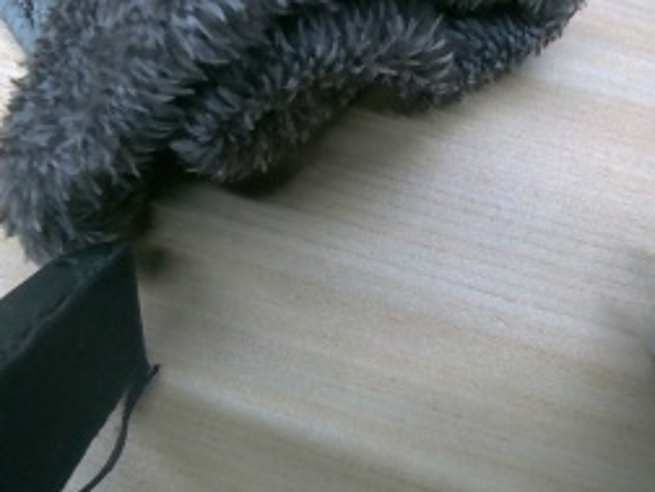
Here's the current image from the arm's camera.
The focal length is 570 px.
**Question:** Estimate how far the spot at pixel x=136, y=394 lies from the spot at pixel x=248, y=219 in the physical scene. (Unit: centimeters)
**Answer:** Around 3.7 cm.

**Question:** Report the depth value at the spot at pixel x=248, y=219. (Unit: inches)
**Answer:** Around 4.3 in.

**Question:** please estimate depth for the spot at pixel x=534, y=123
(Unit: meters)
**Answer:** Around 0.114 m.

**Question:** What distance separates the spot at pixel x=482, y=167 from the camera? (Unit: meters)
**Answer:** Around 0.111 m.

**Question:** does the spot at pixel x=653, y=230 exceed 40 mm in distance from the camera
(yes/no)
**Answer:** Yes.

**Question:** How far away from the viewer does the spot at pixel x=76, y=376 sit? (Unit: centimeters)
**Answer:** Around 7.1 cm.

